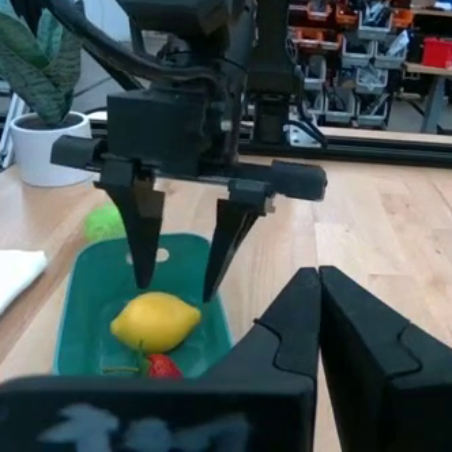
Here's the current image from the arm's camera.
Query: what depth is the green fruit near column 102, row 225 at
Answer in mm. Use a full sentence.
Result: The green fruit near column 102, row 225 appears at a camera distance of 433 mm.
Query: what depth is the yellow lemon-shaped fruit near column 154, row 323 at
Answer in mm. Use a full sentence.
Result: The yellow lemon-shaped fruit near column 154, row 323 appears at a camera distance of 306 mm.
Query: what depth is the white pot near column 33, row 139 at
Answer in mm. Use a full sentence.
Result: The white pot near column 33, row 139 appears at a camera distance of 541 mm.
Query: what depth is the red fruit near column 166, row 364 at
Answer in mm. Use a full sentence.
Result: The red fruit near column 166, row 364 appears at a camera distance of 292 mm.
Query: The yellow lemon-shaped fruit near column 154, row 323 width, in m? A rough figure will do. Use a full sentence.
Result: The width of the yellow lemon-shaped fruit near column 154, row 323 is 0.05 m.
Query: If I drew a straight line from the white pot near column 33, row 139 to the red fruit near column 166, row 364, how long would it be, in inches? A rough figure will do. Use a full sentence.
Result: From the white pot near column 33, row 139 to the red fruit near column 166, row 364 it is 15 in.
